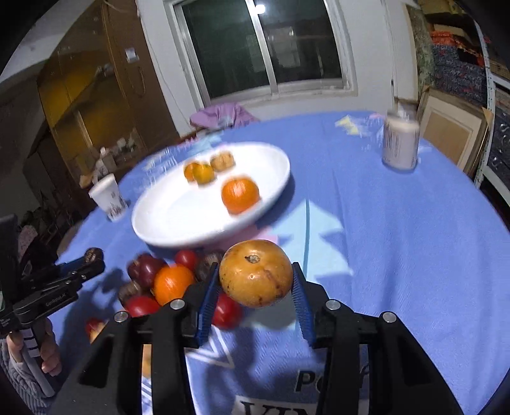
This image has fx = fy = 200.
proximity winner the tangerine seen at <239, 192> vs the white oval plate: the tangerine
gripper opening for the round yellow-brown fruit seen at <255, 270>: 4.1cm
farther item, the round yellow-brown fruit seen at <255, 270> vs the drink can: the drink can
